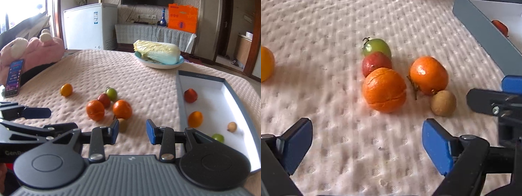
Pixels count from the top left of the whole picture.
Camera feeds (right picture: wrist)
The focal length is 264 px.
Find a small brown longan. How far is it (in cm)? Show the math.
Location: (443, 103)
Edge pixels: (443, 90), (443, 117)
Span in the image = 117 - 90 = 27 px
True span ≈ 2.5 cm
Distance = focal length · true span / span in the image = 264 · 2.5 / 27 = 24.4 cm
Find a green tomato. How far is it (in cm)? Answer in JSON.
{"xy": [377, 47], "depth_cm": 27.8}
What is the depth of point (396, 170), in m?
0.19
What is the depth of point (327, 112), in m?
0.23
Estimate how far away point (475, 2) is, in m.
0.41
